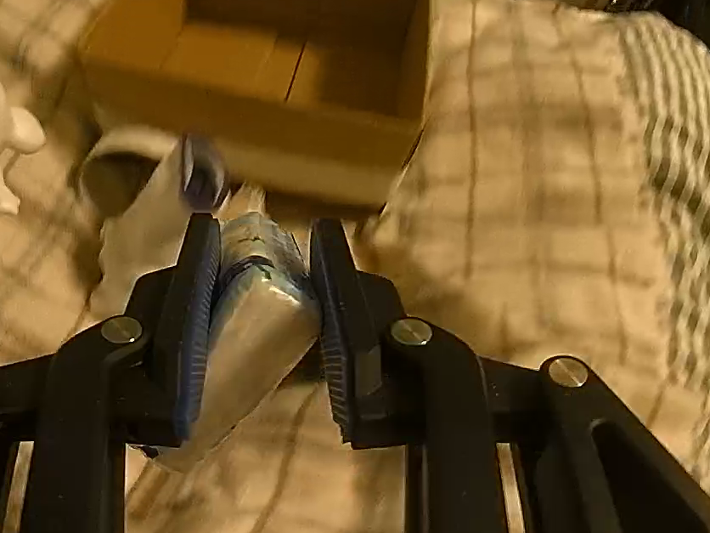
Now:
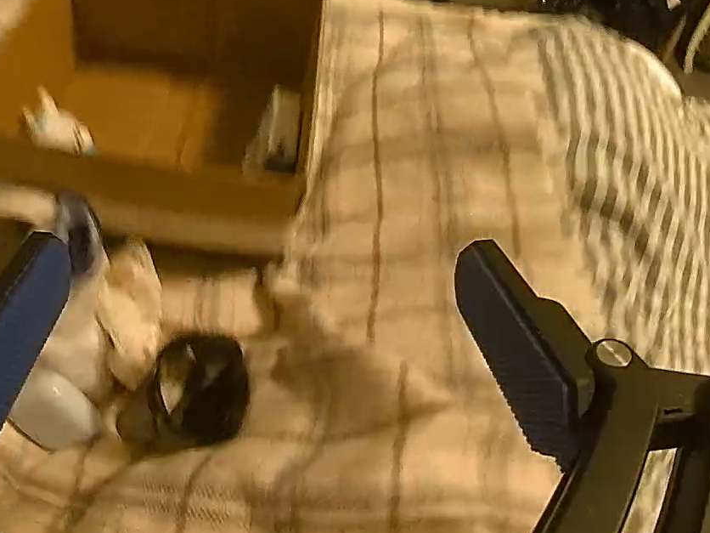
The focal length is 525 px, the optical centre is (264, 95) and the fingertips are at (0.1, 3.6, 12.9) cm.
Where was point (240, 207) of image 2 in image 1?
[358, 155]
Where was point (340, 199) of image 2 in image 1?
[436, 162]
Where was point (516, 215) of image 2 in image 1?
[599, 185]
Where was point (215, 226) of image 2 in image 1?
[330, 174]
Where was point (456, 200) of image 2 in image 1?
[545, 168]
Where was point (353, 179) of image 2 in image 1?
[449, 144]
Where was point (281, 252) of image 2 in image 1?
[383, 207]
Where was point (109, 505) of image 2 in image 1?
[217, 442]
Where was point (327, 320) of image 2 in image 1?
[429, 268]
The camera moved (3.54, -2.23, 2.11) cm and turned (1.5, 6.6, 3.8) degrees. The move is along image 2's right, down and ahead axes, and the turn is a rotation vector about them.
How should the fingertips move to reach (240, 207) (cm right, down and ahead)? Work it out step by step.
Same point in image 1: (358, 155)
Lens distortion: small
With the camera's turn undone = (358, 155) rotated by (-1.5, -6.6, -3.8) degrees = (301, 164)
Shift in x = 301 - 240 = 61 px
Pixels from centre = 301 - 264 = 37 px
Depth = (focal length * move right - pixels from centre * move ahead) / shift = (525 * 3.54 - 37 * 2.11) / 61 = (1858.5 - 78.07) / 61 = 1780.43 / 61 = 29.2 cm
Right of the camera = (x - centre x) * depth / focal length = (240 - 264) * 29.2 / 525 = -1.3 cm
Down from the camera = (y - centre y) * depth / focal length = (207 - 95) * 29.2 / 525 = 6.2 cm
From the fingertips = (right, down, depth) - fingertips = (-1.3, 6.2, 29.2) - (0.1, 3.6, 12.9) = (-1.4, 2.6, 16.3) cm
Is that point where the fingertips would close? no
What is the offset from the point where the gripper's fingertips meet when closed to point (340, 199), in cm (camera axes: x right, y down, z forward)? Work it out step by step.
Same point in image 1: (436, 162)
Lens distortion: too large to triangulate
Depth: about 37.5 cm
Right of the camera: about 5.5 cm
Down from the camera: about 7.6 cm
From the fingertips = (right, down, depth) - fingertips = (5.5, 7.6, 37.5) - (0.1, 3.6, 12.9) = (5.4, 4.0, 24.6) cm
Is that point where the fingertips would close? no
